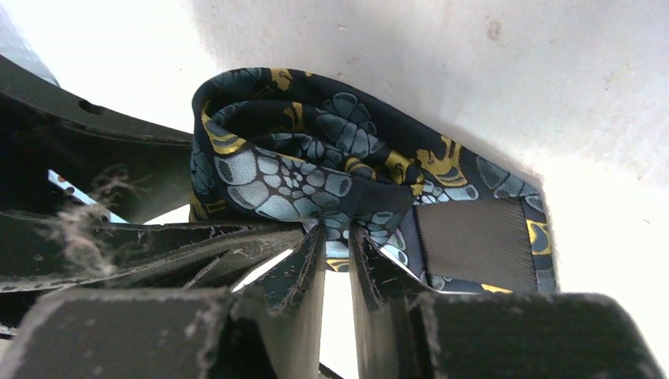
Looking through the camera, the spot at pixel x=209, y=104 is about 0.129 m away.
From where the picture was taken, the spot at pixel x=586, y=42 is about 0.098 m away.
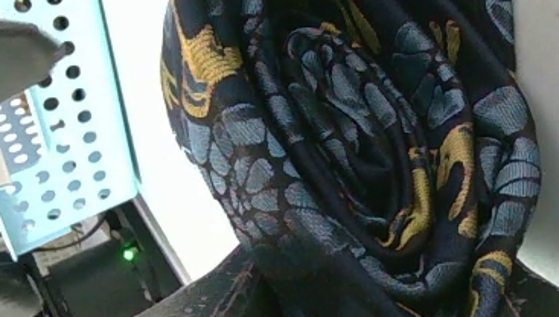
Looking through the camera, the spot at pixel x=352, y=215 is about 0.098 m away.
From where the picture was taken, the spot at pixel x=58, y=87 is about 0.380 m away.
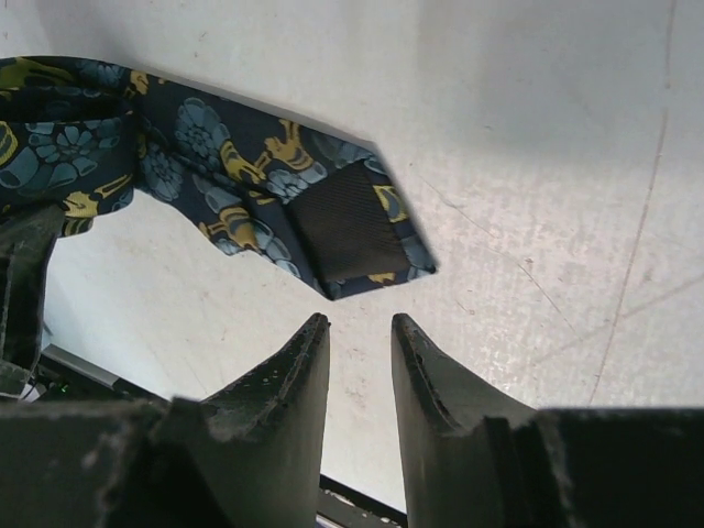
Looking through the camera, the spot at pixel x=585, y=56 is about 0.134 m away.
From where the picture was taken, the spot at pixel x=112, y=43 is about 0.220 m away.
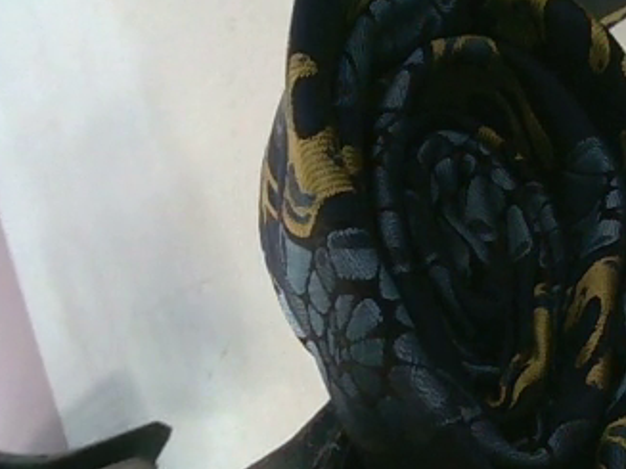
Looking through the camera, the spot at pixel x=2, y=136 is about 0.848 m away.
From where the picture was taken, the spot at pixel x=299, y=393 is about 0.519 m away.
